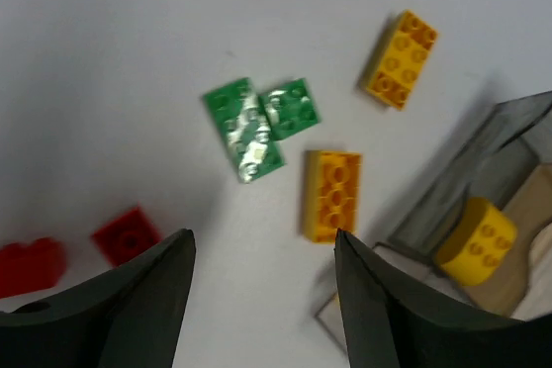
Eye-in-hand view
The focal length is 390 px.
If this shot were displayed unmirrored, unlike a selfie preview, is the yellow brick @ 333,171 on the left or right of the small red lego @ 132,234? right
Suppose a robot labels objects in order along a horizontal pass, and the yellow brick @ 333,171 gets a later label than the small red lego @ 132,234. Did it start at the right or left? left
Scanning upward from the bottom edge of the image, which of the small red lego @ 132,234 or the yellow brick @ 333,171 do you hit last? the yellow brick
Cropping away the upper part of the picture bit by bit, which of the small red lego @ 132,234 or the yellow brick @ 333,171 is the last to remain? the small red lego
